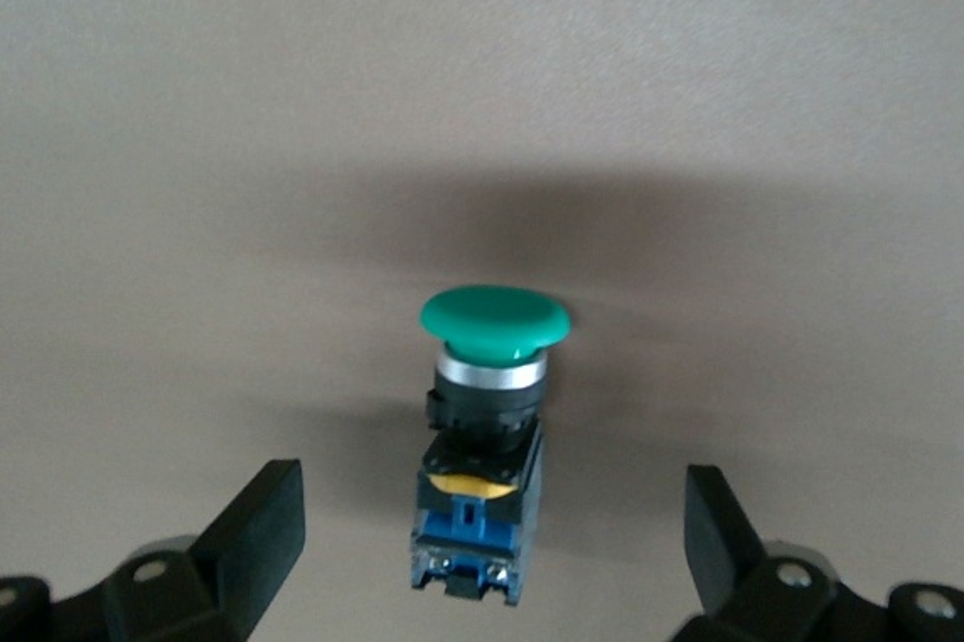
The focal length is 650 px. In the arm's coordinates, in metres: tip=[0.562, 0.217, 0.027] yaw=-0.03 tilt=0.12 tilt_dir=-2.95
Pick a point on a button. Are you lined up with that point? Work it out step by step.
Button: at (491, 427)
Going straight down, the gripper lands at: (500, 480)
Offset right in the image ≈ -0.002 m
Offset up in the image ≈ 0.013 m
Image right, in the arm's axes = (cos(yaw), sin(yaw)) = (cos(-0.03), sin(-0.03)) = (1.000, -0.030)
Image up, in the arm's axes = (-sin(yaw), cos(yaw)) = (0.030, 1.000)
Move = offset right × image right + offset up × image up = -0.002 × (1.000, -0.030) + 0.013 × (0.030, 1.000) = (-0.002, 0.013) m
Target = tip + move = (0.562, 0.217) + (-0.002, 0.013) = (0.560, 0.230) m
Length of the move = √((-0.002)² + 0.013²) = 0.013 m
Lined up (within 0.02 m)? 0.013 < 0.02, so yes
